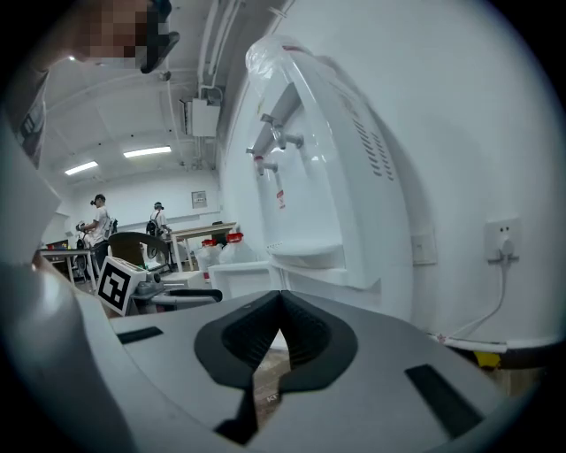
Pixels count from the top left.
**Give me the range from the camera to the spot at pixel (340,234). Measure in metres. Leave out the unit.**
0.16

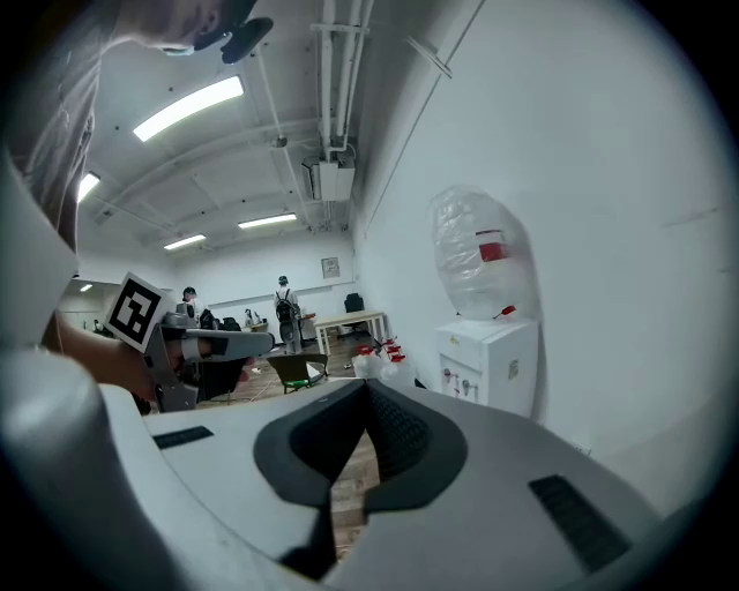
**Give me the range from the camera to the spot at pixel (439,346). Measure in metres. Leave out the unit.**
0.69

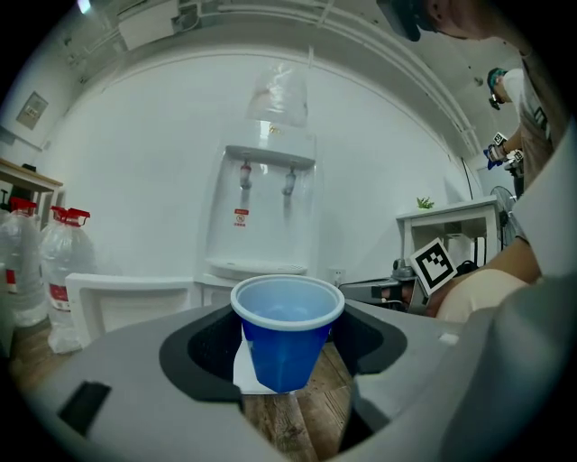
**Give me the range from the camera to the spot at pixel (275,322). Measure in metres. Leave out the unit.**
0.06

